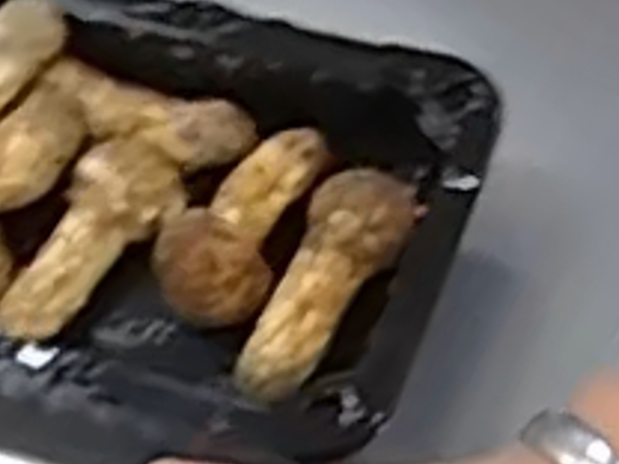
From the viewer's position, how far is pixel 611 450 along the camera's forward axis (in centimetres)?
31.0

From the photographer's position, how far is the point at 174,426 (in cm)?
46.3

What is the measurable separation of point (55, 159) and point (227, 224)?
5.6cm

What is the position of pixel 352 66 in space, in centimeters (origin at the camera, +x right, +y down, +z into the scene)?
(1.3, -4.8, 48.3)

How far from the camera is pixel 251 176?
0.48 m

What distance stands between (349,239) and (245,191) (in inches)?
1.53

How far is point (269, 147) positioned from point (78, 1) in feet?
0.25

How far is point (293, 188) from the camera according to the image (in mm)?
479

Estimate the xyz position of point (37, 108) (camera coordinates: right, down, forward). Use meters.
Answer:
(-0.079, -0.036, 0.494)

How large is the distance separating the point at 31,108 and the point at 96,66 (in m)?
0.03

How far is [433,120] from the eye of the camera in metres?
0.47

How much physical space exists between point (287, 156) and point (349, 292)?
0.170ft

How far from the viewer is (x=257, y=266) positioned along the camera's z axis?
46.9 centimetres

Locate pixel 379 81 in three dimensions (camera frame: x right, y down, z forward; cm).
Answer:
(2.0, -4.4, 48.1)

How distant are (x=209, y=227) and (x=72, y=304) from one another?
0.04 m

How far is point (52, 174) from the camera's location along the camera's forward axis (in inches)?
19.12

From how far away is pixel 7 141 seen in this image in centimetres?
48.7

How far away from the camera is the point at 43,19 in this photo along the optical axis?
492 mm
